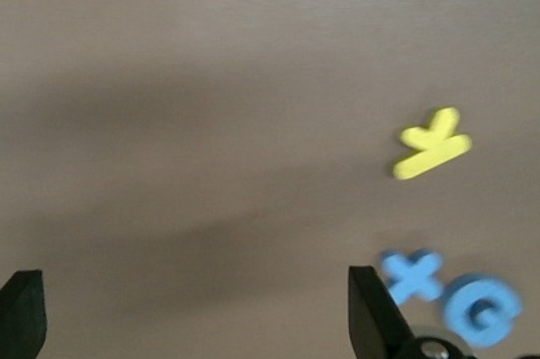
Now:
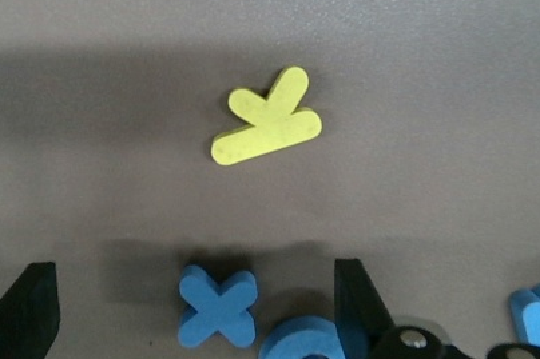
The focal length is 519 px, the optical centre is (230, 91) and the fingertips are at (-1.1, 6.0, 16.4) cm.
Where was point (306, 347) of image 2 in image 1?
[476, 294]
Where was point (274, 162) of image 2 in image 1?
[436, 172]
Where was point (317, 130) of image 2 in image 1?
[468, 147]
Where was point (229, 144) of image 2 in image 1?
[405, 165]
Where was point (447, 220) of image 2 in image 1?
out of view
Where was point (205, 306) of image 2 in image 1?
[401, 275]
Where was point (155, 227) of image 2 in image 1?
[359, 227]
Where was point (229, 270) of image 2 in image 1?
[413, 249]
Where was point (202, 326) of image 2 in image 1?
[403, 289]
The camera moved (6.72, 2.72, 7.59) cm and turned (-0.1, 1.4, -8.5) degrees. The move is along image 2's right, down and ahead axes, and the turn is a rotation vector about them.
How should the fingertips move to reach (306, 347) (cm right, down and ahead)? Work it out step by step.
In image 1: (476, 294)
Lens distortion: small
With the camera's turn undone = (476, 294) rotated by (0.1, -1.4, 8.5) degrees = (428, 324)
Parallax in x = 428 − 306 = 122 px
Pixels from centre = 428 − 230 = 198 px
Depth = (focal length × move right − pixels from centre × move ahead) ÷ parallax = (519 × 6.72 − 198 × 7.59) ÷ 122 = (3487.68 − 1502.82) ÷ 122 = 1984.86 ÷ 122 = 16.3 cm
Right of the camera = (x − centre x) × depth ÷ focal length = (306 − 230) × 16.3 ÷ 519 = 2.4 cm
Down from the camera = (y − centre y) × depth ÷ focal length = (347 − 91) × 16.3 ÷ 519 = 8.0 cm
Offset = (right, down, depth) − fingertips = (2.4, 8.0, 16.3) − (-1.1, 6.0, 16.4) = (3.5, 2.0, -0.1) cm
If I closed now, would that point be between the fingertips? no
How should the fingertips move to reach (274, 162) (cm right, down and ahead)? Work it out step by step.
In image 1: (436, 172)
Lens distortion: small
With the camera's turn undone = (436, 172) rotated by (0.1, -1.4, 8.5) degrees = (407, 199)
Parallax in x = 407 − 274 = 133 px
Pixels from centre = 407 − 230 = 177 px
Depth = (focal length × move right − pixels from centre × move ahead) ÷ parallax = (519 × 6.72 − 177 × 7.59) ÷ 133 = (3487.68 − 1343.43) ÷ 133 = 2144.25 ÷ 133 = 16.1 cm
Right of the camera = (x − centre x) × depth ÷ focal length = (274 − 230) × 16.1 ÷ 519 = 1.4 cm
Down from the camera = (y − centre y) × depth ÷ focal length = (162 − 91) × 16.1 ÷ 519 = 2.2 cm
Offset = (right, down, depth) − fingertips = (1.4, 2.2, 16.1) − (-1.1, 6.0, 16.4) = (2.5, -3.8, -0.3) cm
If I closed now, would that point be between the fingertips? no
